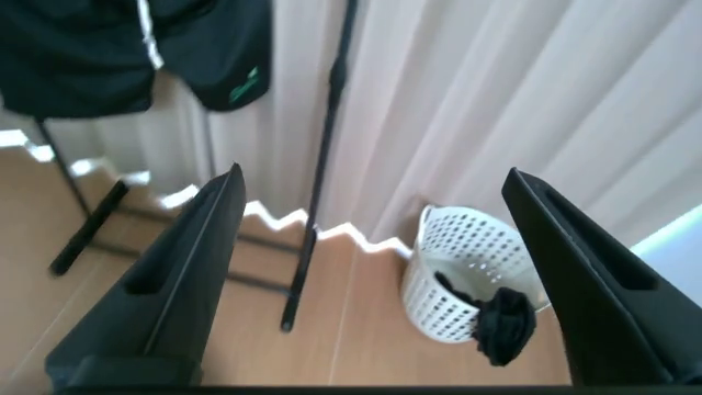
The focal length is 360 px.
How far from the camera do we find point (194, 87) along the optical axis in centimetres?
73.3

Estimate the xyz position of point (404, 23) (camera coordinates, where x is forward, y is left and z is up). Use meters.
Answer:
(0.766, -0.119, 0.382)

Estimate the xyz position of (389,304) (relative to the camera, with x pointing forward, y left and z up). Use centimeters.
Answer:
(127.6, -14.6, -38.4)

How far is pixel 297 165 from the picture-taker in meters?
1.18

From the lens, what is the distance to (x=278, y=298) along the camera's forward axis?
119.9 cm

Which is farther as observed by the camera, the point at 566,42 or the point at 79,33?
the point at 566,42

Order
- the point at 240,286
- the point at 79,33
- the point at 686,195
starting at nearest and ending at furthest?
the point at 79,33
the point at 686,195
the point at 240,286

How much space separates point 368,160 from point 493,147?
379 mm

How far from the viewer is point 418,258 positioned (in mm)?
1071

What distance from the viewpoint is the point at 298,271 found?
1.23 m

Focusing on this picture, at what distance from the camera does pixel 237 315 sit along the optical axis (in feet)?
3.73

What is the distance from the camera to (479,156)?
0.97m

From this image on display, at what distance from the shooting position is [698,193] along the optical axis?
0.91m

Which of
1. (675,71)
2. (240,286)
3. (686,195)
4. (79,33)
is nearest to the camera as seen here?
(79,33)

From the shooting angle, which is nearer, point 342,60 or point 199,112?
point 342,60

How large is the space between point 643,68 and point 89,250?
62.73 inches

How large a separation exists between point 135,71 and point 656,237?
143.6cm

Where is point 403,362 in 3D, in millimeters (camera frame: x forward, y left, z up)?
(1153, -176, -540)

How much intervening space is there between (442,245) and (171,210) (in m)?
1.03

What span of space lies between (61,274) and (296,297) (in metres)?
0.74

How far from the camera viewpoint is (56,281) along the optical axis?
1085 mm

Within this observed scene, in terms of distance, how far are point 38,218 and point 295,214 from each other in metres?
0.89

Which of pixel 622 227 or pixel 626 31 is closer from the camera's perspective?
pixel 626 31
